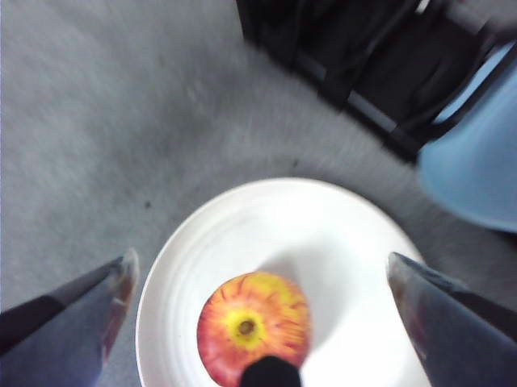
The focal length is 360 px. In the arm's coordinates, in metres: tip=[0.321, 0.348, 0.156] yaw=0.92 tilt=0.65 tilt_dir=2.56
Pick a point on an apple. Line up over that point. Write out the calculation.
Apple: pixel (252, 326)
Spot straight below the gripper: (270, 274)
Offset right in the image ≈ -0.009 m
Offset up in the image ≈ -0.028 m
Image right, in the arm's axes = (cos(yaw), sin(yaw)) = (cos(0.92), sin(0.92)) = (0.606, 0.796)
Image up, in the arm's axes = (-sin(yaw), cos(yaw)) = (-0.796, 0.606)
Move = offset right × image right + offset up × image up = -0.009 × (0.606, 0.796) + (-0.028) × (-0.796, 0.606) = (0.017, -0.024) m
New position = tip + move = (0.321, 0.348) + (0.017, -0.024) = (0.338, 0.324) m
Length of the move = √(0.017² + (-0.024)²) = 0.029 m
Already lined up (within 0.02 m)? 0.029 ≥ 0.02, so no
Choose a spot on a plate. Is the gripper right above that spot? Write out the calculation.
Plate: pixel (323, 234)
Spot straight below the gripper: (270, 274)
Offset right in the image ≈ 0.038 m
Offset up in the image ≈ 0.031 m
Image right, in the arm's axes = (cos(yaw), sin(yaw)) = (cos(0.92), sin(0.92)) = (0.606, 0.796)
Image up, in the arm's axes = (-sin(yaw), cos(yaw)) = (-0.796, 0.606)
Move = offset right × image right + offset up × image up = 0.038 × (0.606, 0.796) + 0.031 × (-0.796, 0.606) = (-0.002, 0.049) m
New position = tip + move = (0.321, 0.348) + (-0.002, 0.049) = (0.319, 0.397) m
Length of the move = √((-0.002)² + 0.049²) = 0.049 m
Lined up (within 0.02 m)? 0.049 ≥ 0.02, so no
